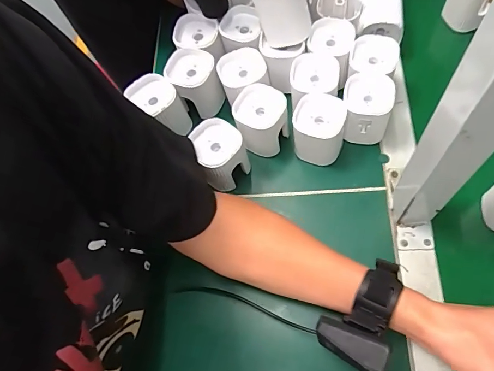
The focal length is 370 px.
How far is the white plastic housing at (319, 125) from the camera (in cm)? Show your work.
Endpoints: (319, 92), (319, 166)
Actual size ≈ 8.4 cm
Size in pixels = 166 - 92 = 74 px
Depth = focal length * actual size / size in pixels = 370 * 8.4 / 74 = 42.0 cm
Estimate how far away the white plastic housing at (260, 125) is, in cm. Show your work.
Endpoints: (260, 83), (260, 156)
Actual size ≈ 8.6 cm
Size in pixels = 156 - 83 = 73 px
Depth = focal length * actual size / size in pixels = 370 * 8.6 / 73 = 43.6 cm
